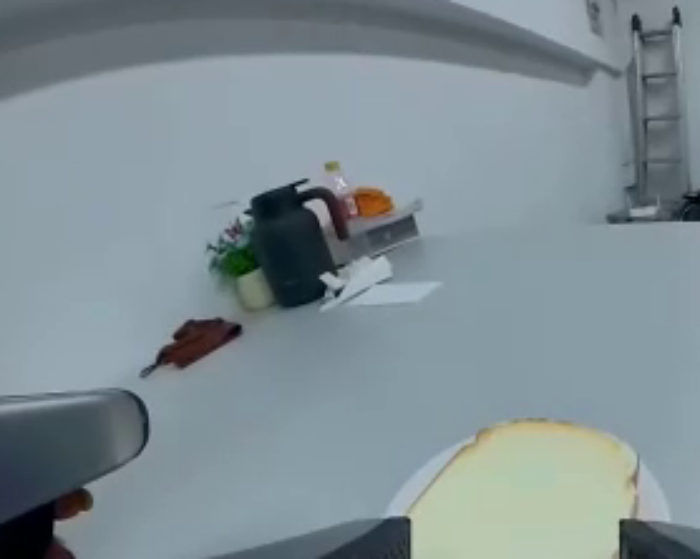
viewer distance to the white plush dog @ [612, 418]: not in frame
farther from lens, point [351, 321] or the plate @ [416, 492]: point [351, 321]
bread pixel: [525, 535]
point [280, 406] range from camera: 398 millimeters
